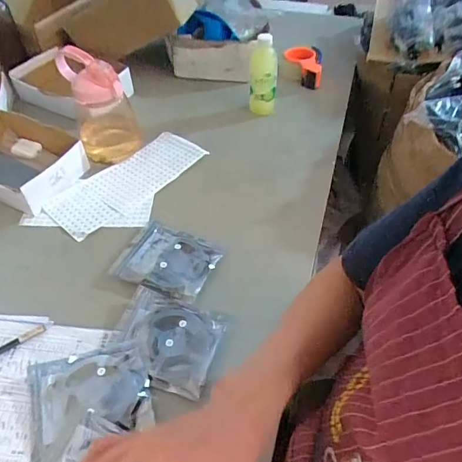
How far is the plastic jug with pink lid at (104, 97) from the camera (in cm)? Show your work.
Opposite edges: (71, 44), (111, 164)
Actual size ≈ 24.6 cm
Size in the image = √((111 - 71)² + (164 - 44)²) = 126 px
Focal length ≈ 410 px
Depth = focal length × actual size / size in the image = 410 × 24.6 / 126 = 80.0 cm
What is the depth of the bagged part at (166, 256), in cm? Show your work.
Opposite edges: (127, 246), (209, 277)
Actual size ≈ 14.1 cm
Size in the image = √((209 - 127)² + (277 - 246)²) = 88 px
Depth = focal length × actual size / size in the image = 410 × 14.1 / 88 = 65.7 cm
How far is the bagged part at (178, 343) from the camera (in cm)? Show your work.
Opposite edges: (118, 324), (213, 360)
Actual size ≈ 14.1 cm
Size in the image = √((213 - 118)² + (360 - 324)²) = 102 px
Depth = focal length × actual size / size in the image = 410 × 14.1 / 102 = 56.7 cm
